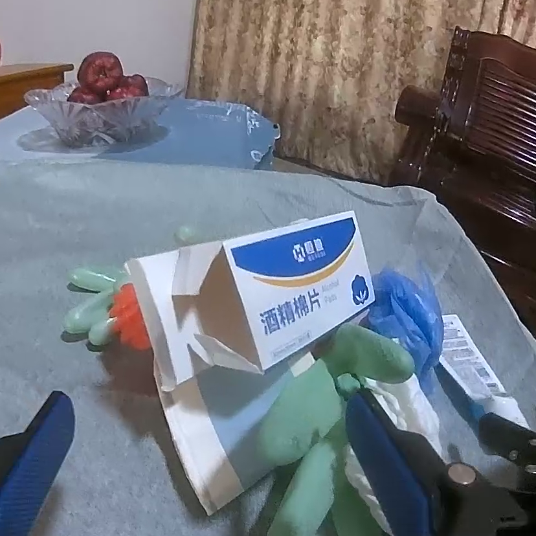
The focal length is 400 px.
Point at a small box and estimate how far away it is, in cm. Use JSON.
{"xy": [243, 301], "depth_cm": 15.3}
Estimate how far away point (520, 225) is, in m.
0.94
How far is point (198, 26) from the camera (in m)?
2.12
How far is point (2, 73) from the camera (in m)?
1.08
